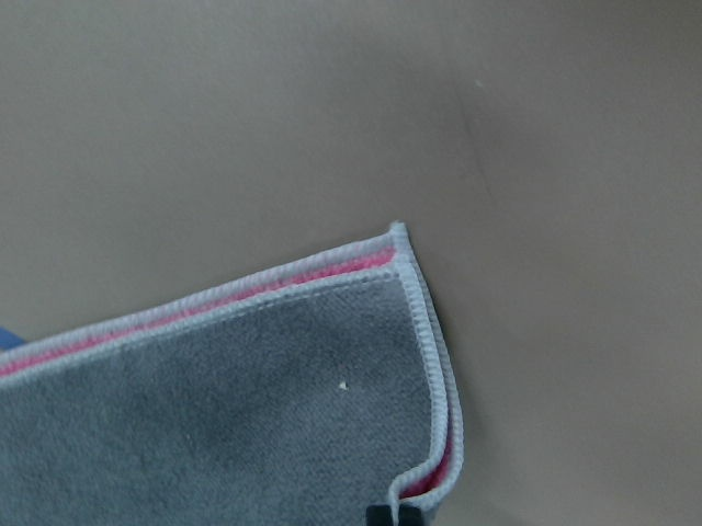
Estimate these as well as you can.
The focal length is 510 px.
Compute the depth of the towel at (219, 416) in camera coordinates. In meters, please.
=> Roughly 0.205 m.
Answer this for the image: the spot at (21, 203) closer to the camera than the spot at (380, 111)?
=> No.
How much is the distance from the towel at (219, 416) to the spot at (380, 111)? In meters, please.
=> Roughly 0.135 m.
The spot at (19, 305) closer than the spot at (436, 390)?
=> No.
